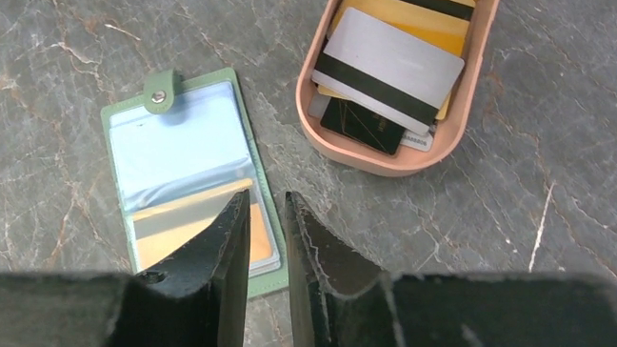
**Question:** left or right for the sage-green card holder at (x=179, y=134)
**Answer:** left

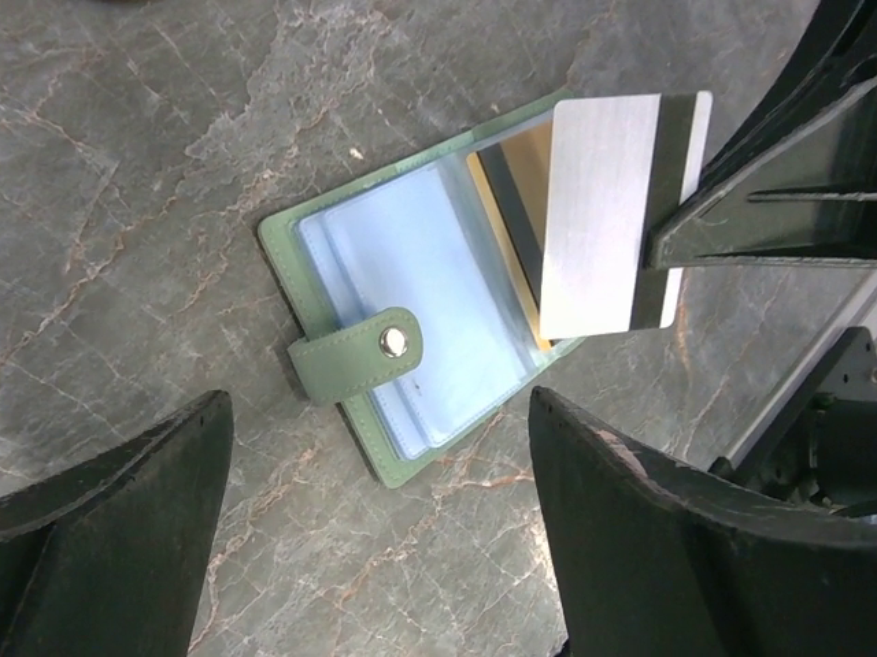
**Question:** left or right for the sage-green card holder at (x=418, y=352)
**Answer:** right

